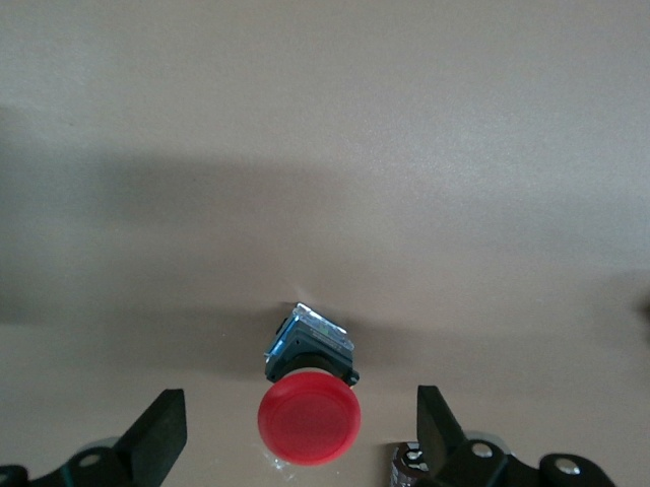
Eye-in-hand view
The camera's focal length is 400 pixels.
The Euclidean distance from the gripper fingertips to the red button is 0.9 inches.
